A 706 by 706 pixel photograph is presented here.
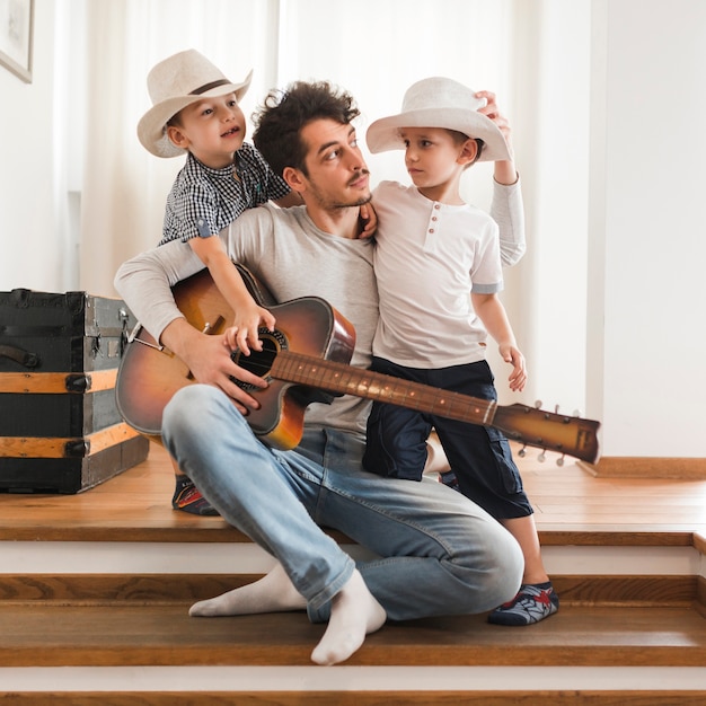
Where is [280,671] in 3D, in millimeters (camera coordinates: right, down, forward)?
(-128, 559, 1413)

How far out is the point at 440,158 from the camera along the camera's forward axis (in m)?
1.67

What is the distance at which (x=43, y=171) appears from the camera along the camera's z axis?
9.95 feet

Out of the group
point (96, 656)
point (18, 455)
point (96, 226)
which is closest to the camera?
point (96, 656)

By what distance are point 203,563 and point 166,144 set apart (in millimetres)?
972

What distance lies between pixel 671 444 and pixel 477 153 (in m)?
1.30

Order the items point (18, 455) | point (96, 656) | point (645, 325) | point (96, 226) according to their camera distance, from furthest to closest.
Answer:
point (96, 226), point (645, 325), point (18, 455), point (96, 656)

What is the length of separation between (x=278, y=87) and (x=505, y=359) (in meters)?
1.88

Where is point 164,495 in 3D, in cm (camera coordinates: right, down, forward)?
(-49, 37, 208)

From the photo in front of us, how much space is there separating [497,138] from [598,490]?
1081 millimetres

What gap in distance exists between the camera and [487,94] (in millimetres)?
1729

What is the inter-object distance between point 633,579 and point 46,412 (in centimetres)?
151

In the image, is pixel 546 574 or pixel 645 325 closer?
pixel 546 574

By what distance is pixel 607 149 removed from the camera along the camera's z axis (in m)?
2.53

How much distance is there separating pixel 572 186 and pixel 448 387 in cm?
185

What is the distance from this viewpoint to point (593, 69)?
268cm

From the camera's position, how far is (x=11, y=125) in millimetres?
2760

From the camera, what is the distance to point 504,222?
185cm

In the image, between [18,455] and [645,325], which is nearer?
[18,455]

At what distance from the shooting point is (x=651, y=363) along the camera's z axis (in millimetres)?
2539

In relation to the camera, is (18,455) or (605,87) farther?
(605,87)

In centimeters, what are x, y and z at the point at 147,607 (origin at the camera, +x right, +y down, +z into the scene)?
(-42, 52, 165)

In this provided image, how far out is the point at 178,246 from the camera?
1.75 metres
